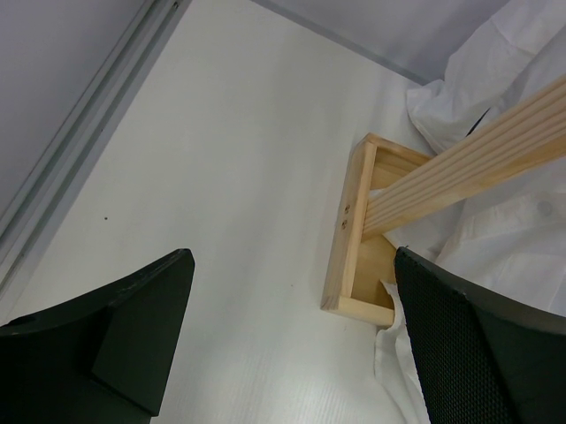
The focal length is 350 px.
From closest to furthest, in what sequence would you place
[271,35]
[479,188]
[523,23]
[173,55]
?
[479,188]
[523,23]
[173,55]
[271,35]

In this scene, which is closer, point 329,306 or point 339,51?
point 329,306

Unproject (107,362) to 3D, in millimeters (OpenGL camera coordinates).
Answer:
(-44, -37, -84)

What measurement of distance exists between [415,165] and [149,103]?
365 mm

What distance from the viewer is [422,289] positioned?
11.7cm

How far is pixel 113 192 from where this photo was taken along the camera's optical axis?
39.2cm

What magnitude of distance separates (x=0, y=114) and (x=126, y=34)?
22.8 cm

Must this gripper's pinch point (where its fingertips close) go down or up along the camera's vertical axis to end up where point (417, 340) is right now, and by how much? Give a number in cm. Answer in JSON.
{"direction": "down", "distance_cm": 2.6}

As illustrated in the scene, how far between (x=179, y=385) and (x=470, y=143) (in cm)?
35.8

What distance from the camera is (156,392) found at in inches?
4.43

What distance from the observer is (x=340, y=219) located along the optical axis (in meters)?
0.45

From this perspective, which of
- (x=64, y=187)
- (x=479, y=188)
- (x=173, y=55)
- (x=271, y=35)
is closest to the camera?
(x=479, y=188)

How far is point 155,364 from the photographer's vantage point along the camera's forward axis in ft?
0.36

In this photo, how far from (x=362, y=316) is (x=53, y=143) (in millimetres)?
422

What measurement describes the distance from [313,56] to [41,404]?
21.81 inches

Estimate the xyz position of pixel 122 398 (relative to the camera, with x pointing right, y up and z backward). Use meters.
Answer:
(-0.044, -0.050, -0.091)

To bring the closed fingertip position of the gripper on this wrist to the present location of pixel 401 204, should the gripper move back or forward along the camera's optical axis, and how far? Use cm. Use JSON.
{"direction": "forward", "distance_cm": 19.8}

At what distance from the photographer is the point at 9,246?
0.36m

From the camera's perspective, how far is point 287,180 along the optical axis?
45.9 cm

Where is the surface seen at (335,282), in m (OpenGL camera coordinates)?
(0.056, -0.081, -0.404)

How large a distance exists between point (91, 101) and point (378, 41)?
1.479ft

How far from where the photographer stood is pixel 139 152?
0.41m

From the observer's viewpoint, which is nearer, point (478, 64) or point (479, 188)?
point (479, 188)

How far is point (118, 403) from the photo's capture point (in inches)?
3.49

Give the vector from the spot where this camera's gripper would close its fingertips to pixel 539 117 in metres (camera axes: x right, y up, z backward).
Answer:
(0.158, 0.079, -0.066)

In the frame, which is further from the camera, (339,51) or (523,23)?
(339,51)

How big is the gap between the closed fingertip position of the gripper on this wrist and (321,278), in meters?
0.29
